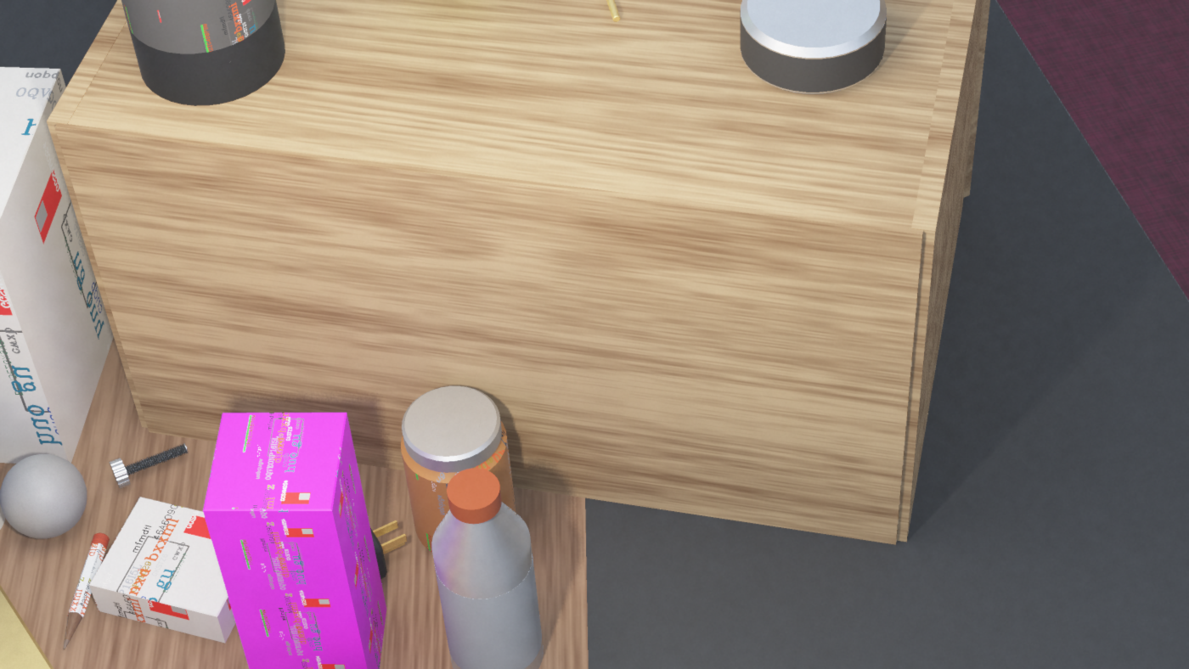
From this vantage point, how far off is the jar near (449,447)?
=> Approx. 1.33m
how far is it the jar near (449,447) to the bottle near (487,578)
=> Approx. 0.11m
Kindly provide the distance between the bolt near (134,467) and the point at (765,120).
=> Approx. 0.50m
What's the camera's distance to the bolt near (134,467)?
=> Approx. 1.45m
